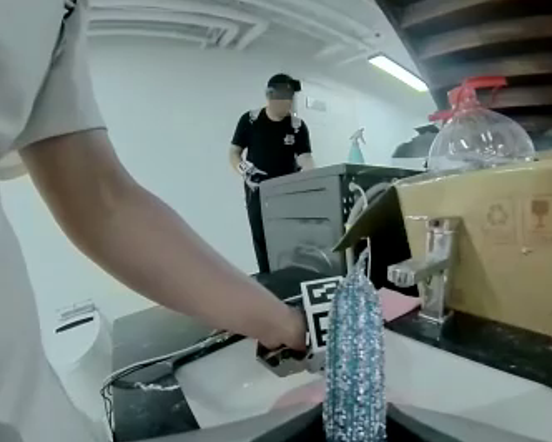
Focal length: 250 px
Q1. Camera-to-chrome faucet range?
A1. 284 millimeters

